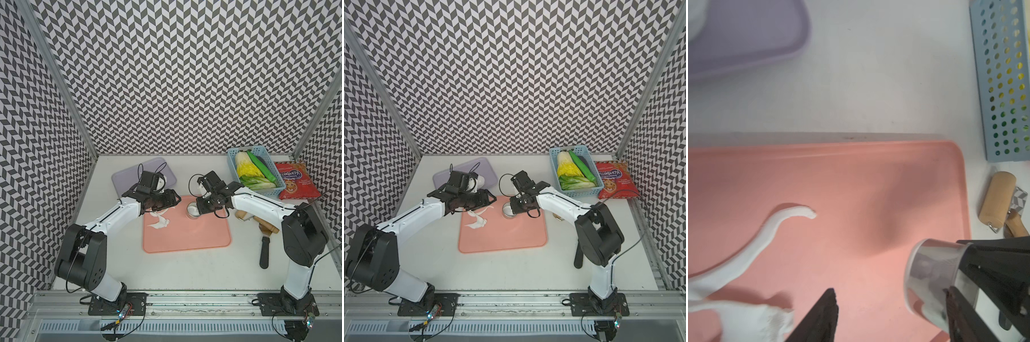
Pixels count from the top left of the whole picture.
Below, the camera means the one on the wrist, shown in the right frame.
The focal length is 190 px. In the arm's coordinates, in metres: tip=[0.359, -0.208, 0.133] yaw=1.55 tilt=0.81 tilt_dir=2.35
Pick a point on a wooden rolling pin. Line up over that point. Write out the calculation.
Wooden rolling pin: at (998, 199)
Going straight down, the gripper lands at: (808, 242)
Error right in the picture ~ 0.317 m
Error up in the picture ~ 0.035 m
Picture right, in the arm's axes = (cos(yaw), sin(yaw)) = (cos(1.55), sin(1.55)) = (0.021, 1.000)
Picture up, in the arm's axes = (-sin(yaw), cos(yaw)) = (-1.000, 0.021)
Move = error right * picture right + error up * picture up = 0.317 * (0.021, 1.000) + 0.035 * (-1.000, 0.021) = (-0.028, 0.318) m
New position = tip + move = (0.359, -0.208) + (-0.028, 0.318) = (0.331, 0.110) m
Distance to move = sqrt((-0.028)**2 + 0.318**2) = 0.319 m
Lined up already (within 0.02 m)? 0.319 >= 0.02, so no
